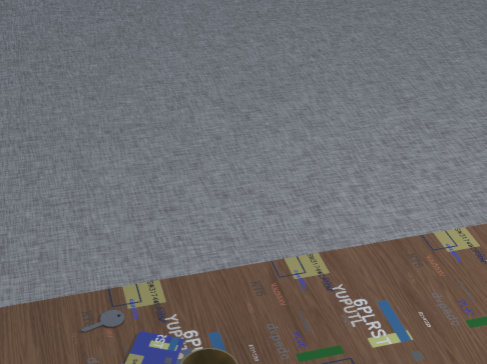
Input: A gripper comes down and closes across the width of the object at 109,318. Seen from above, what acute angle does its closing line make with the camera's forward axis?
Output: 51 deg
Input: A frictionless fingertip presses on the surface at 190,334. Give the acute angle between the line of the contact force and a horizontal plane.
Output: 90 deg
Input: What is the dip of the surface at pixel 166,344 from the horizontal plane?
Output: 0 deg
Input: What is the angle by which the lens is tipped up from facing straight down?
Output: 55 deg
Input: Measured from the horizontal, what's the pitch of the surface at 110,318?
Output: 0 deg
